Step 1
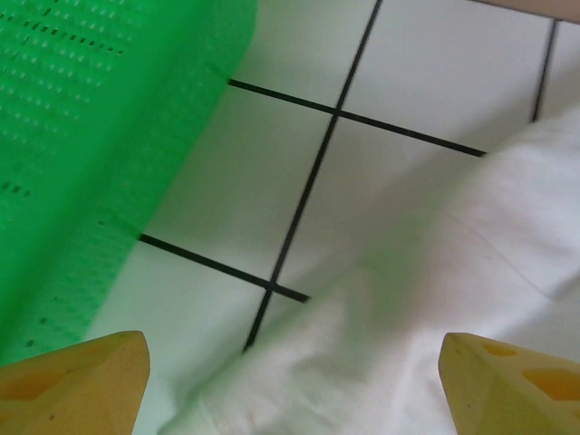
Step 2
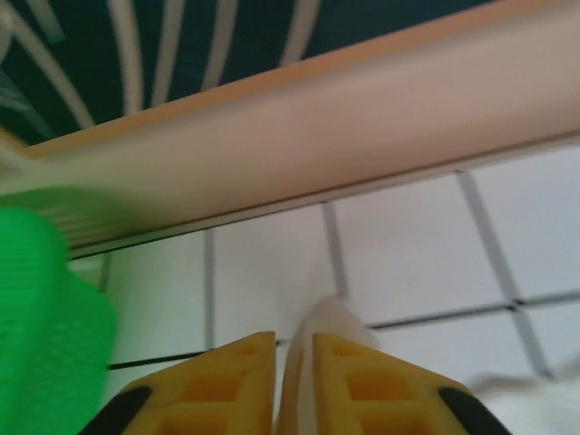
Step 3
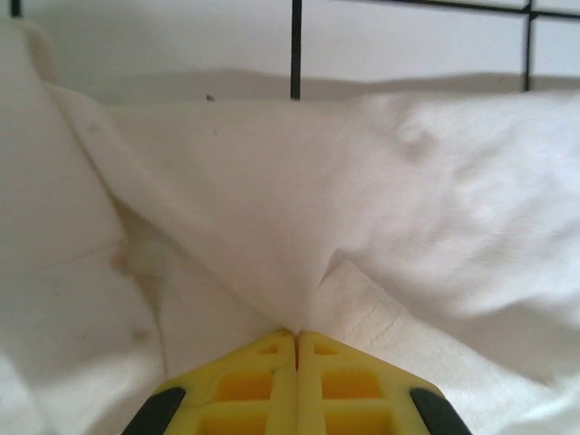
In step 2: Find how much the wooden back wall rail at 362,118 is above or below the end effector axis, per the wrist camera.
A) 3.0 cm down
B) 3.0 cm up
B)

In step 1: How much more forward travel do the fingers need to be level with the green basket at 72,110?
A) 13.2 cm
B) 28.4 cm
A)

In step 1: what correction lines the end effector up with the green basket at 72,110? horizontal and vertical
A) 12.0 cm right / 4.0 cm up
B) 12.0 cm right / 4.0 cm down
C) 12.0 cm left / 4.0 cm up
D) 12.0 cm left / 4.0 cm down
C)

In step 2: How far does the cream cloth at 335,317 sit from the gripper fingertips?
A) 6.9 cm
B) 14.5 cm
B)

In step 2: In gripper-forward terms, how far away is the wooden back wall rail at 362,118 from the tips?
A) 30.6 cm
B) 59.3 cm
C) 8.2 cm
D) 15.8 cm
D)

